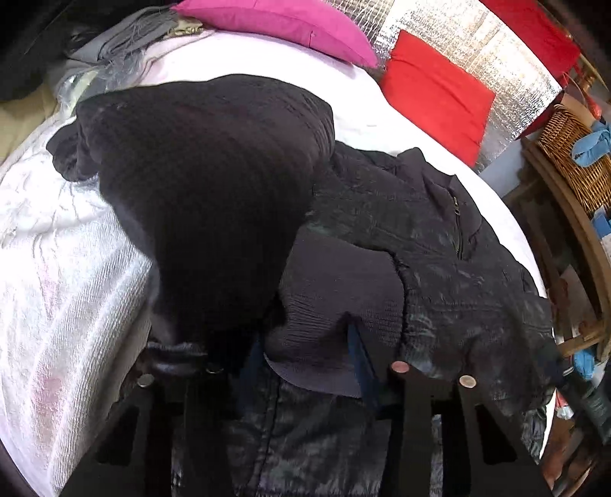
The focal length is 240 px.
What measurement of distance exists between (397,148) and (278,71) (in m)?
0.232

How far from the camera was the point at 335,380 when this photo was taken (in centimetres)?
11.4

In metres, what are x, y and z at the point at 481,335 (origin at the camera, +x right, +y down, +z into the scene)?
(0.163, 0.065, 0.163)

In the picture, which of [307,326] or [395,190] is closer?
[307,326]

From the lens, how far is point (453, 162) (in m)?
0.448

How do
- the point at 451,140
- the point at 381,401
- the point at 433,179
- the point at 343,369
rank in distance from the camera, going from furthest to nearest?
the point at 451,140 → the point at 433,179 → the point at 343,369 → the point at 381,401

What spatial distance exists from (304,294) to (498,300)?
225 millimetres

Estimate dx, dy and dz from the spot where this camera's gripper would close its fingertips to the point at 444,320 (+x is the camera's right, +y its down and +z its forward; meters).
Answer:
(0.109, 0.009, 0.024)

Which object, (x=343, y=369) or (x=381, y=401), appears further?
(x=343, y=369)

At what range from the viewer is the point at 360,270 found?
0.470 ft

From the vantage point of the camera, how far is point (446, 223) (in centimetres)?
21.9

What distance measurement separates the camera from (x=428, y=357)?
133 mm

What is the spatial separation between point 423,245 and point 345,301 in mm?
101

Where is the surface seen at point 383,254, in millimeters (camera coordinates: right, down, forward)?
(56, -6, 159)

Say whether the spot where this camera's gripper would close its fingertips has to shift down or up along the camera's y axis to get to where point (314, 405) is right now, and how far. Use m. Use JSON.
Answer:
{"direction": "down", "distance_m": 0.040}

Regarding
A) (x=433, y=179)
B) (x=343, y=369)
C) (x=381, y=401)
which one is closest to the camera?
(x=381, y=401)

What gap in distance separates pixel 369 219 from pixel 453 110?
66.7 cm

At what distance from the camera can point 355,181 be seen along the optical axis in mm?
196

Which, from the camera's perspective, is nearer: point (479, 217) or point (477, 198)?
point (479, 217)

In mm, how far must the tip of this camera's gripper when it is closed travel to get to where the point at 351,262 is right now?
48

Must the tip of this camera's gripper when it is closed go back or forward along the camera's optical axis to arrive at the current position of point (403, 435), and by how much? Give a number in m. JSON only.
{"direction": "back", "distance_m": 0.086}

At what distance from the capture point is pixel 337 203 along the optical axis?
0.571 feet

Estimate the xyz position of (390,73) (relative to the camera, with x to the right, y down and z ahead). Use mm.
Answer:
(244, -530, 462)

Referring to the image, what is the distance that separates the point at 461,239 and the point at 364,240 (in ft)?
0.480

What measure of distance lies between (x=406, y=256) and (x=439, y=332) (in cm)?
6.3

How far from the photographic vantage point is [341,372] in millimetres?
115

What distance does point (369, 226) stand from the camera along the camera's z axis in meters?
0.173
